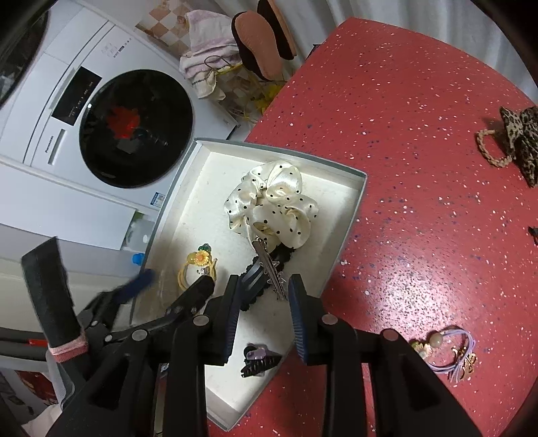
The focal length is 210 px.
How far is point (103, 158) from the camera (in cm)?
56.4
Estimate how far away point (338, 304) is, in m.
0.163
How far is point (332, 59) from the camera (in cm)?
21.1
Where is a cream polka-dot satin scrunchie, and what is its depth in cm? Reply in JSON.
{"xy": [268, 207], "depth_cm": 15.0}
